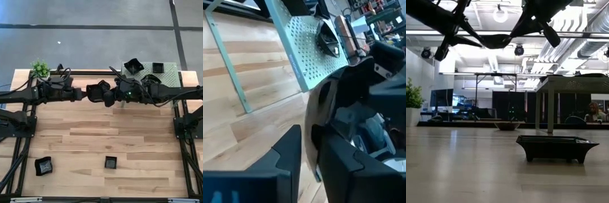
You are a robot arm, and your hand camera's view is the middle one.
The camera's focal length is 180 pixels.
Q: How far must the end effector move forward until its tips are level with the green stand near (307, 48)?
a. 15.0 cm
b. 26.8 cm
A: b. 26.8 cm
